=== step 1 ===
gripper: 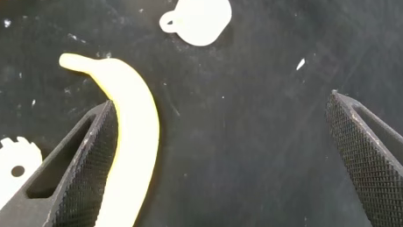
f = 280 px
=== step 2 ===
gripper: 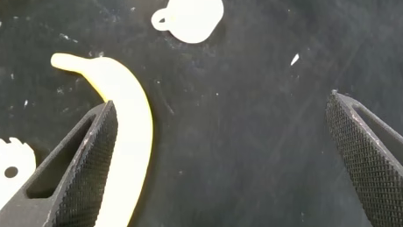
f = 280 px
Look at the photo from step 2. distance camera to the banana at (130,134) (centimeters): 23.2
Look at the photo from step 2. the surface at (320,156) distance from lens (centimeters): 32.4
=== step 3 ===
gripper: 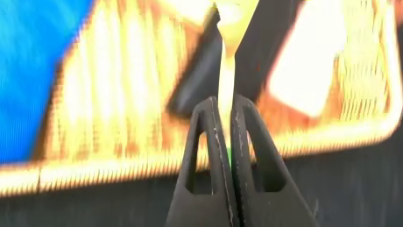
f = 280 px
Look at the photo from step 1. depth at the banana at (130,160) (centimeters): 22.5
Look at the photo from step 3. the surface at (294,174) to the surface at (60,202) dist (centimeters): 21.3
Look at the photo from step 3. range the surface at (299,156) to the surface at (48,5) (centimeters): 25.7
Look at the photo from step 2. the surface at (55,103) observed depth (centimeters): 24.5
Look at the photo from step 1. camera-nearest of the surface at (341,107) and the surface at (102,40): surface at (341,107)
